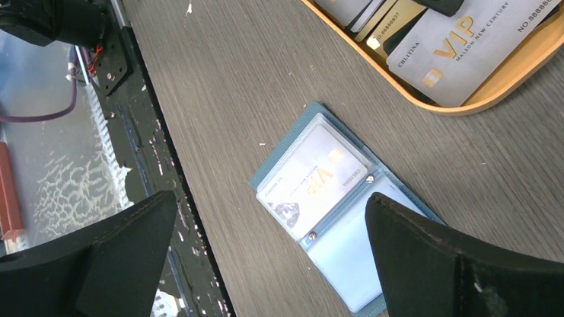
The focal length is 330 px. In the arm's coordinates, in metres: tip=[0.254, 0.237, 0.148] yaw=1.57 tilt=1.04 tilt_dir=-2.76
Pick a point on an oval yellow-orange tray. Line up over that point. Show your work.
Oval yellow-orange tray: pixel (492, 95)
Going straight down, the gripper lands at: (358, 189)
Error right in the image ≈ 0.089 m
Error up in the image ≈ 0.056 m
Image right, in the arm's axes = (cos(yaw), sin(yaw)) = (cos(1.57), sin(1.57)) = (0.001, 1.000)
Image up, in the arm's axes = (-sin(yaw), cos(yaw)) = (-1.000, 0.001)
Move = error right × image right + error up × image up = 0.089 × (0.001, 1.000) + 0.056 × (-1.000, 0.001) = (-0.056, 0.089) m
Target = tip + move = (0.254, 0.237) + (-0.056, 0.089) = (0.198, 0.326) m
Distance to move = √((-0.056)² + 0.089²) = 0.105 m
Lined up before the move (within 0.02 m)? 0.105 ≥ 0.02, so no
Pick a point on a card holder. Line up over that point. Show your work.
Card holder: pixel (333, 240)
Going straight down, the gripper lands at: (358, 189)
Error right in the image ≈ -0.023 m
Error up in the image ≈ -0.042 m
Image right, in the arm's axes = (cos(yaw), sin(yaw)) = (cos(1.57), sin(1.57)) = (0.001, 1.000)
Image up, in the arm's axes = (-sin(yaw), cos(yaw)) = (-1.000, 0.001)
Move = error right × image right + error up × image up = -0.023 × (0.001, 1.000) + (-0.042) × (-1.000, 0.001) = (0.042, -0.023) m
Target = tip + move = (0.254, 0.237) + (0.042, -0.023) = (0.296, 0.214) m
Distance to move = √(0.042² + (-0.023)²) = 0.048 m
Lined up before the move (within 0.02 m)? 0.048 ≥ 0.02, so no
